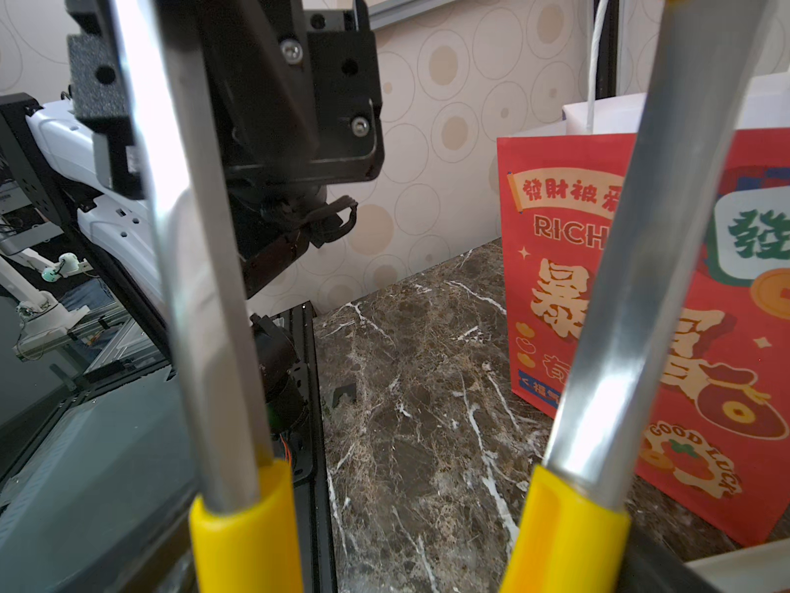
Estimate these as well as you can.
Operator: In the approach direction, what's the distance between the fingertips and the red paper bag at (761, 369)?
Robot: 8.7 cm.
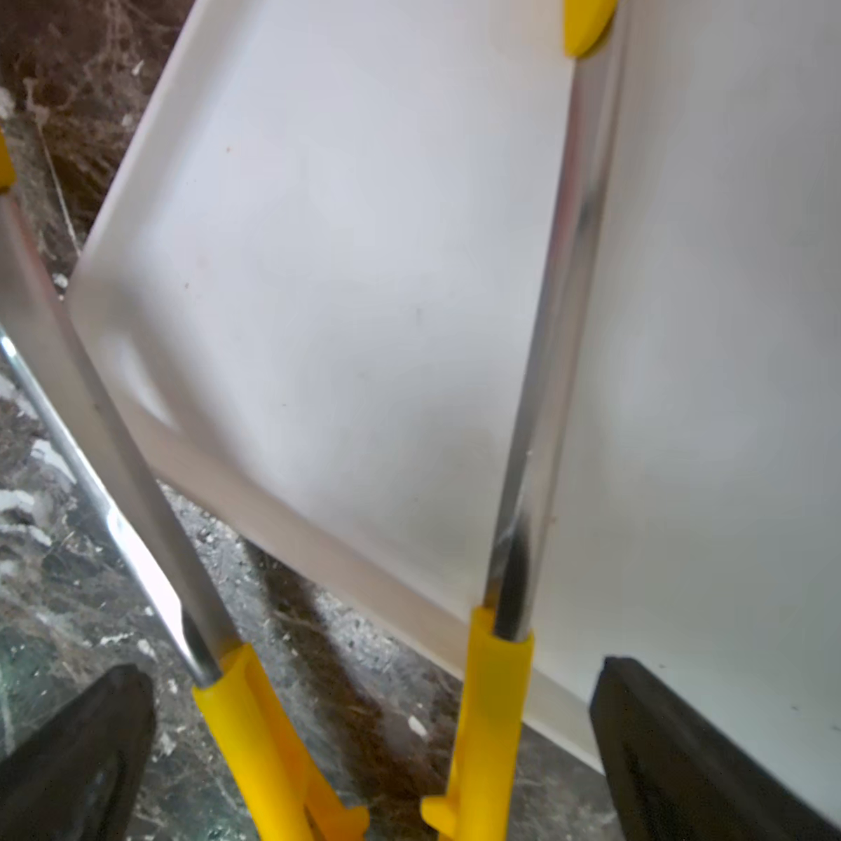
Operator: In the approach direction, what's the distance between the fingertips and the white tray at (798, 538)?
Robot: 4.1 cm.
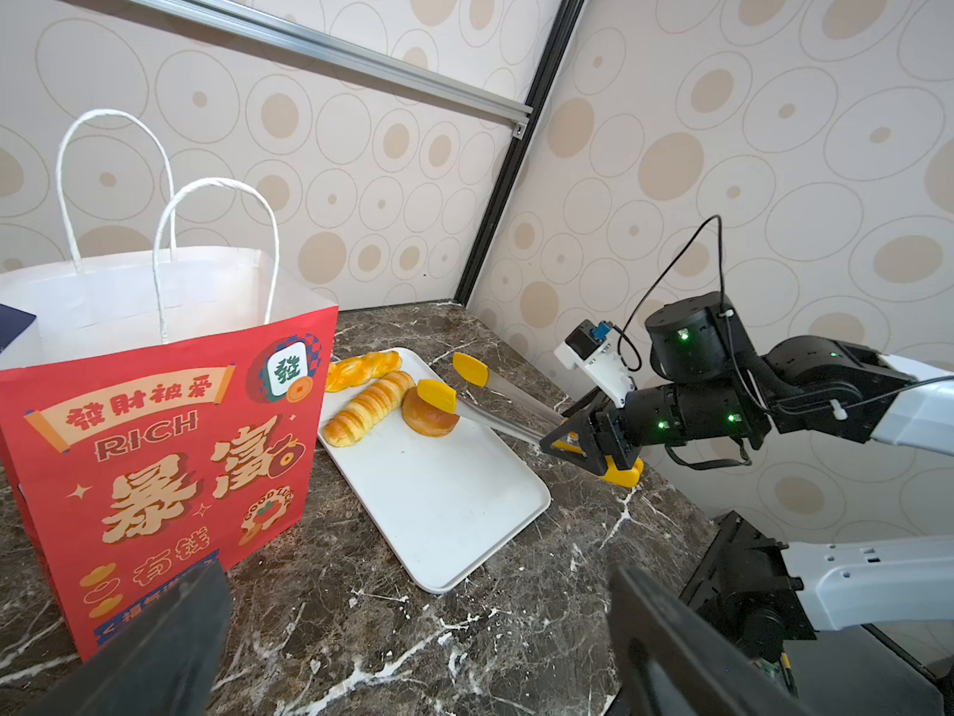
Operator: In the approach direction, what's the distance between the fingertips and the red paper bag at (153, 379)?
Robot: 13.6 cm.
